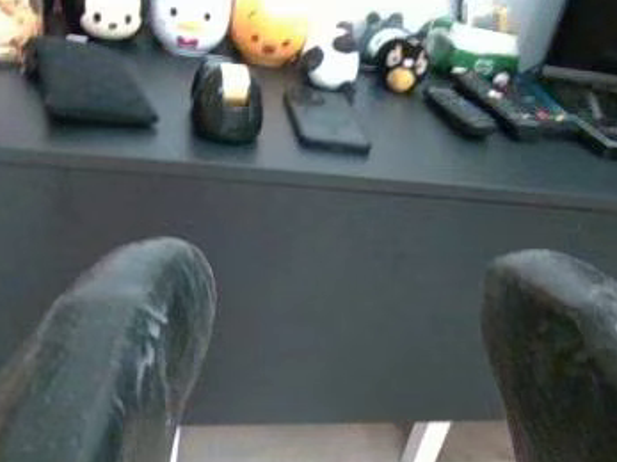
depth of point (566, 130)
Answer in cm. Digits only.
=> 93.0
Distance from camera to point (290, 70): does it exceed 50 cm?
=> Yes
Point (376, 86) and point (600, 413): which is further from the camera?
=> point (376, 86)
